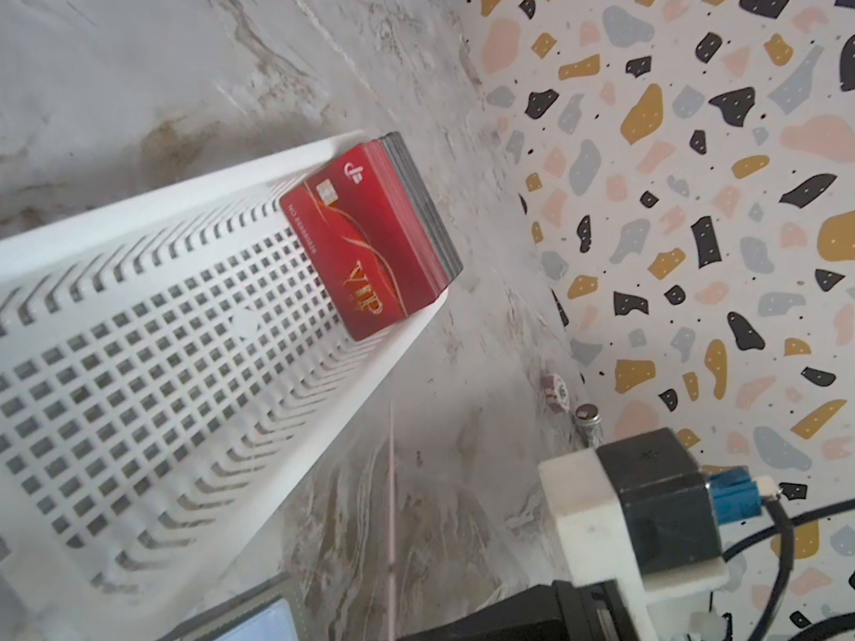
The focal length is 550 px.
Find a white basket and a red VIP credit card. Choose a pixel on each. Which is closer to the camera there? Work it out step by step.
White basket: at (124, 369), depth ≈ 20.4 cm
Red VIP credit card: at (368, 233), depth ≈ 28.9 cm
Comparison: 20.4 < 28.9
Closer to the camera: white basket
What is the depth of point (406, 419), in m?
0.341
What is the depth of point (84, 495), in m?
0.178
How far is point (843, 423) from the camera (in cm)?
60.0
